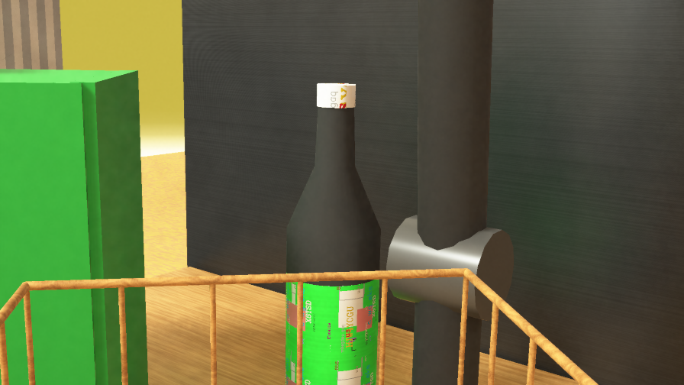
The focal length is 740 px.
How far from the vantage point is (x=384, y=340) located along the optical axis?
1.381ft

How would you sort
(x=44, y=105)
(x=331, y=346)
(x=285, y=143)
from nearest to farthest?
(x=44, y=105), (x=331, y=346), (x=285, y=143)

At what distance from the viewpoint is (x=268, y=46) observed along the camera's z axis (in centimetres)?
95.9

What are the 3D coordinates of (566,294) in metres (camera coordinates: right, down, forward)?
(0.229, 0.104, 0.754)

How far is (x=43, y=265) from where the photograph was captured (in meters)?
0.464

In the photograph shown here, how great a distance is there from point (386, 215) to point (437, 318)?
1.242ft

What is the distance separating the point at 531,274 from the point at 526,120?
161 mm

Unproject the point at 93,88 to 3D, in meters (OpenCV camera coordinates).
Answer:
(-0.152, -0.064, 0.451)

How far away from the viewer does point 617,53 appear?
2.264 ft

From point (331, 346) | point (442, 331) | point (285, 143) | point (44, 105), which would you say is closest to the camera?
point (44, 105)

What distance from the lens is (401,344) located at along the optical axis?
32.94 inches

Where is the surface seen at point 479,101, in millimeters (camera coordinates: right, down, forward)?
(88, -58, 474)

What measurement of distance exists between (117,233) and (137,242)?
4.24 inches

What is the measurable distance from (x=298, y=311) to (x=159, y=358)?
428 mm

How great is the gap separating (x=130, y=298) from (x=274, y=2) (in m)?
0.484

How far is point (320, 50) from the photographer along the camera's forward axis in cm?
90.7

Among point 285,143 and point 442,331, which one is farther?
point 285,143

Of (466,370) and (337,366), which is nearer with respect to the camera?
(466,370)

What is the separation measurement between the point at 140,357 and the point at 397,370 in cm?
26.7

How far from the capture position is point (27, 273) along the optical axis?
46.3cm

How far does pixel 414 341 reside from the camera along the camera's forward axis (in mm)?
528

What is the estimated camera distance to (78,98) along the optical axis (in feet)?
1.468

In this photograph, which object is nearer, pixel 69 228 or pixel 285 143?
pixel 69 228
